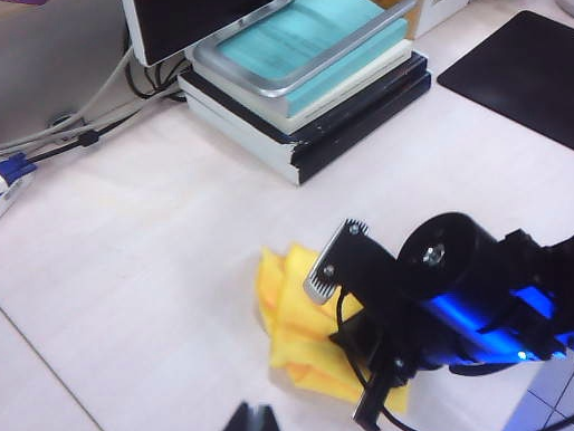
1. Please report the distance between the lens and the surface at column 34, row 96.
Depth: 609mm.
2. Relative to the camera, is the surface at column 92, row 65 farther off than the surface at column 475, row 275? Write 1 for yes and 0 for no.
1
3. If you measured from the camera, how much farther would the surface at column 245, row 58 be than the surface at column 538, row 297?
Roughly 341mm farther from the camera.
